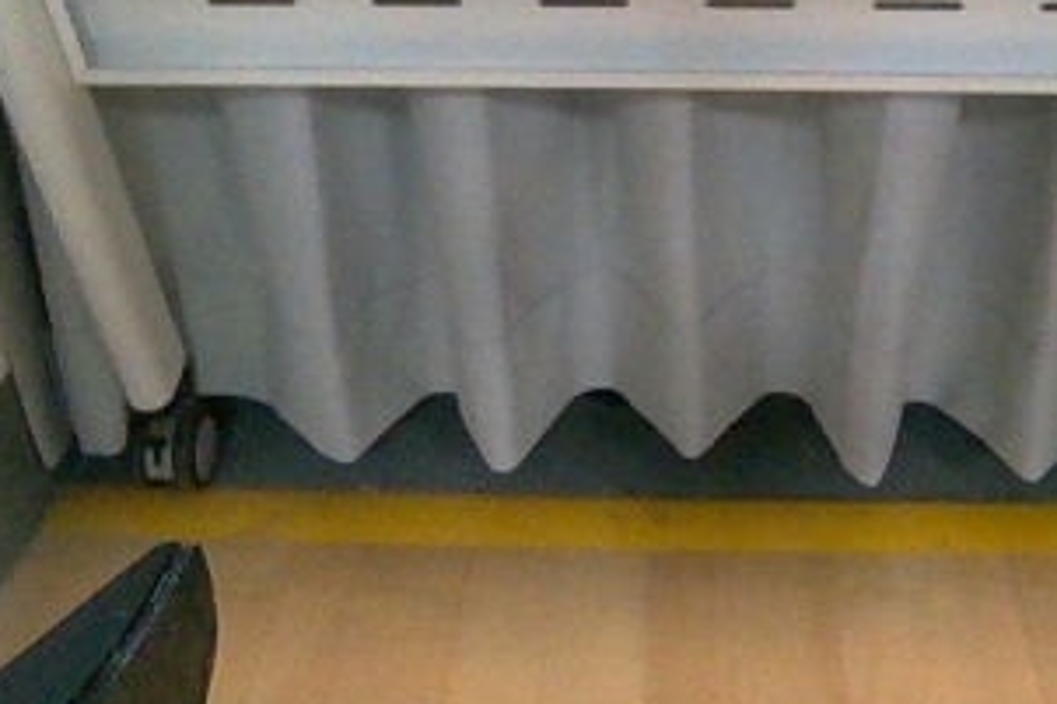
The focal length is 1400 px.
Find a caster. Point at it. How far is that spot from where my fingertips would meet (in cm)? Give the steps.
Where the fingertips would meet: pixel (751, 553), depth ≈ 10.2 cm
Caster: pixel (183, 439), depth ≈ 92.3 cm
Forward = object depth - fingertip depth = 92.3 - 10.2 = 82.1 cm
Right of the fingertips ≈ -30.3 cm
Down from the fingertips ≈ 9.8 cm
Total distance = √(forward² + right² + down²) = √(82.1² + (-30.3)² + 9.8²) = 88.1 cm
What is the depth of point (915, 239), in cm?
85.6
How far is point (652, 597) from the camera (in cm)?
85.6
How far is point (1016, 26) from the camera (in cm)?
75.2
